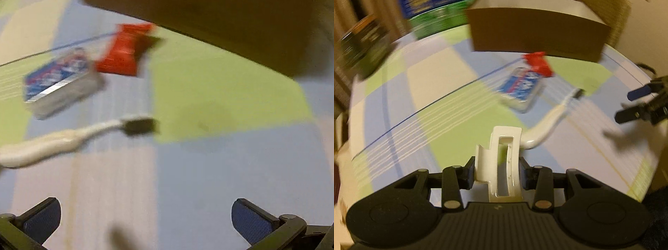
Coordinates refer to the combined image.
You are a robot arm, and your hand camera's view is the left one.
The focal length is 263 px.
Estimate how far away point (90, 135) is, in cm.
25.1
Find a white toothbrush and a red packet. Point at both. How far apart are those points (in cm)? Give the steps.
White toothbrush: pixel (63, 142), depth ≈ 24.0 cm
Red packet: pixel (126, 50), depth ≈ 27.0 cm
Gap across the image ≈ 11.4 cm
Depth gap = 27.0 - 24.0 = 3.0 cm
Total distance = √(gap across the image² + depth gap²) = √(11.4² + 3.0²) = 11.8 cm
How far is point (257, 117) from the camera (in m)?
0.218
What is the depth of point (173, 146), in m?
0.224
